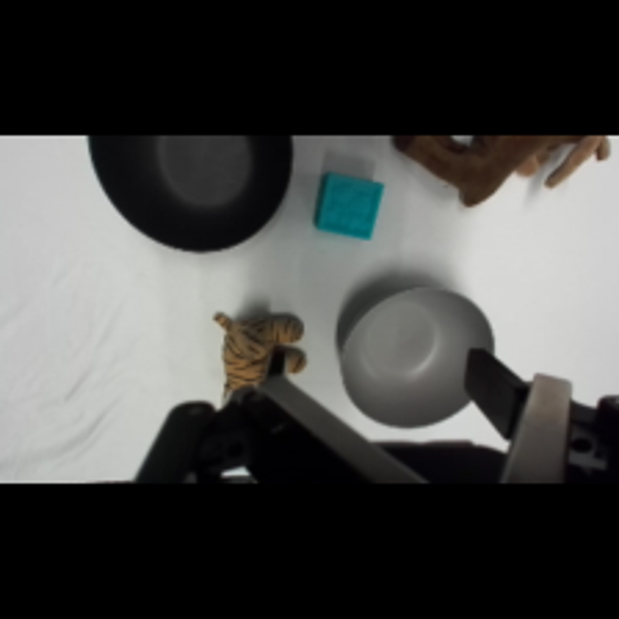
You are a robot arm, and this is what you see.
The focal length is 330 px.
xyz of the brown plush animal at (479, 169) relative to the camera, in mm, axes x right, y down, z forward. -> (169, -145, 335)
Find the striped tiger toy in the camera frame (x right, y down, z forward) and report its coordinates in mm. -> (-68, 37, 374)
